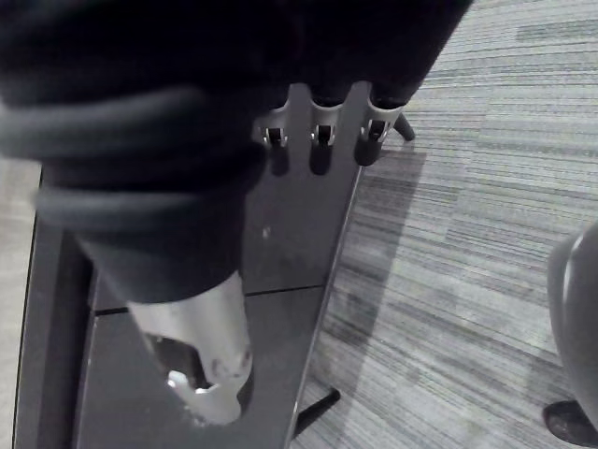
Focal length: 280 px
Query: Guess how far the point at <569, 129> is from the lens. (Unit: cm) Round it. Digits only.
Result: 50
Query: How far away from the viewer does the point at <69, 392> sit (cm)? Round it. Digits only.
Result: 22
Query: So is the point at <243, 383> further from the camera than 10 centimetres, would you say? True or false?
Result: False
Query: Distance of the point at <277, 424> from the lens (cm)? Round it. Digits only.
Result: 47
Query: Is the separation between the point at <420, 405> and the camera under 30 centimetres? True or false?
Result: False
